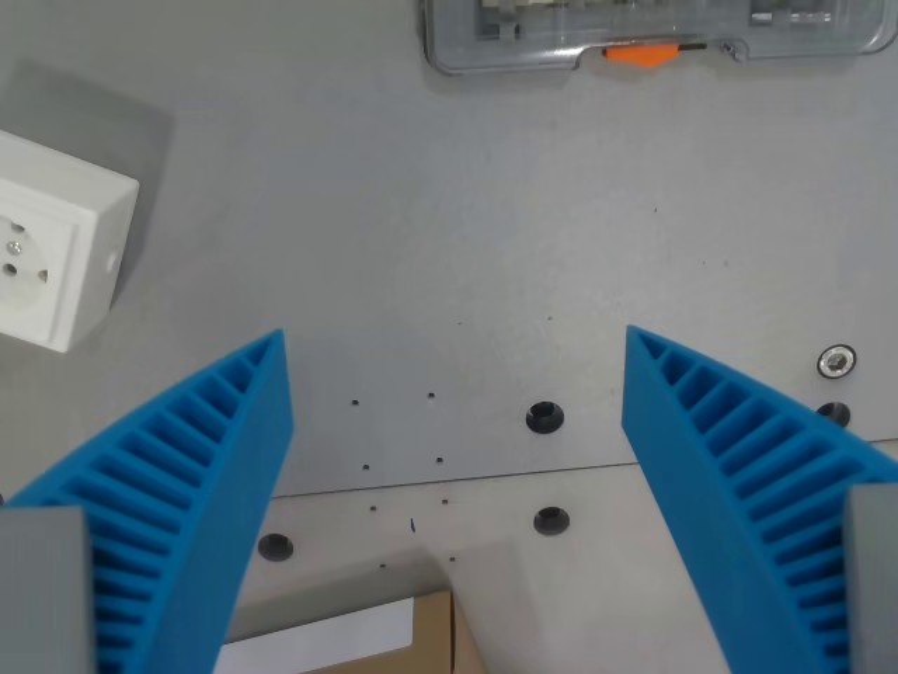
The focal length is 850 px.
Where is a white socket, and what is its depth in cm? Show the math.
Position in the image: (54, 239)
Opposite edges: (26, 339), (70, 157)
Size in pixels = √((70 - 26)² + (339 - 157)²) = 187 px
Real size ≈ 7.4 cm
Distance = focal length × real size / size in pixels = 850 × 7.4 / 187 = 33.6 cm
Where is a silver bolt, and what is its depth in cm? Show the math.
Position in the image: (836, 361)
Opposite edges: (817, 361), (855, 361)
Size in pixels = 855 - 817 = 38 px
Real size ≈ 1.7 cm
Distance = focal length × real size / size in pixels = 850 × 1.7 / 38 = 38.0 cm
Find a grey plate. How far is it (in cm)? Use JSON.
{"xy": [463, 225], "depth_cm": 36.0}
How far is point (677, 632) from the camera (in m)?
0.460
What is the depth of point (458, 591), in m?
0.445
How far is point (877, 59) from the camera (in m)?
0.334
